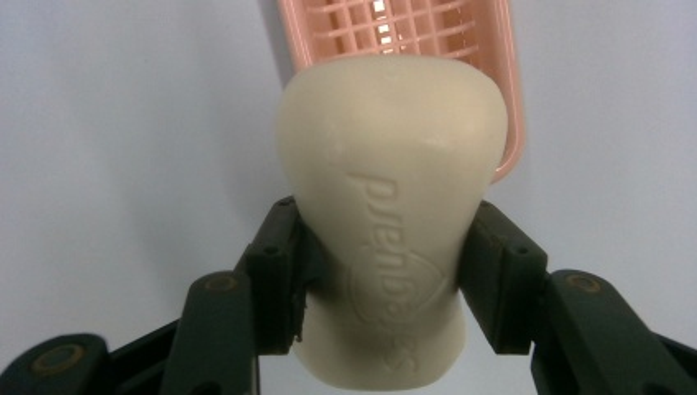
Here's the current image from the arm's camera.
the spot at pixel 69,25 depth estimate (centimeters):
14.8
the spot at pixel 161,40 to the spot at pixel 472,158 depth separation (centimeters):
7.9
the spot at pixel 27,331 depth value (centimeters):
17.7
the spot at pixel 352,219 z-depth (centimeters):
7.9
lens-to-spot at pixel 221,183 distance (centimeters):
17.2
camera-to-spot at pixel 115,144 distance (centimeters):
16.1
